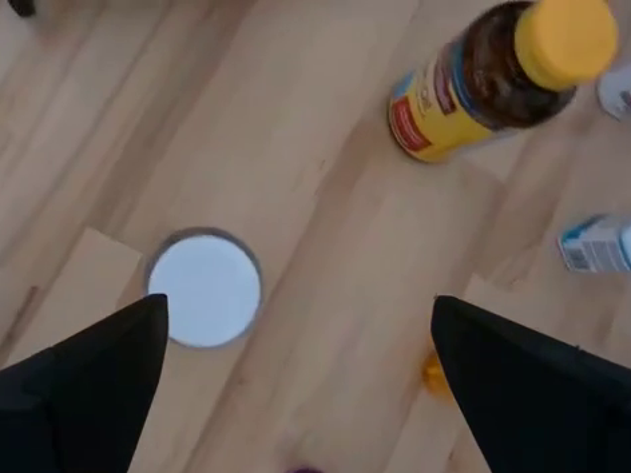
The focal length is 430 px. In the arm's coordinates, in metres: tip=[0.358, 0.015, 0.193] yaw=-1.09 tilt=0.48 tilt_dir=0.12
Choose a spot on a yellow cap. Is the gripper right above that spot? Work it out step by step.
Yellow cap: at (567, 27)
Spot straight below the gripper: (256, 306)
Offset right in the picture ≈ 0.146 m
Offset up in the picture ≈ 0.131 m
Picture right, in the arm's axes = (cos(yaw), sin(yaw)) = (cos(-1.09), sin(-1.09)) = (0.462, -0.887)
Picture up, in the arm's axes = (-sin(yaw), cos(yaw)) = (0.887, 0.462)
Move = offset right × picture right + offset up × picture up = 0.146 × (0.462, -0.887) + 0.131 × (0.887, 0.462) = (0.184, -0.069) m
New position = tip + move = (0.358, 0.015) + (0.184, -0.069) = (0.542, -0.054) m
Distance to move = √(0.184² + (-0.069)²) = 0.197 m
Lined up (within 0.02 m)? 0.197 ≥ 0.02, so no
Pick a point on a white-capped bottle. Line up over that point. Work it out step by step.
White-capped bottle: at (611, 245)
Spot straight below the gripper: (256, 306)
Offset right in the picture ≈ 0.275 m
Offset up in the picture ≈ 0.038 m
Picture right, in the arm's axes = (cos(yaw), sin(yaw)) = (cos(-1.09), sin(-1.09)) = (0.462, -0.887)
Picture up, in the arm's axes = (-sin(yaw), cos(yaw)) = (0.887, 0.462)
Move = offset right × picture right + offset up × picture up = 0.275 × (0.462, -0.887) + 0.038 × (0.887, 0.462) = (0.161, -0.226) m
New position = tip + move = (0.358, 0.015) + (0.161, -0.226) = (0.519, -0.211) m
Distance to move = √(0.161² + (-0.226)²) = 0.277 m
Lined up to begin with (within 0.02 m)? 0.277 ≥ 0.02, so no
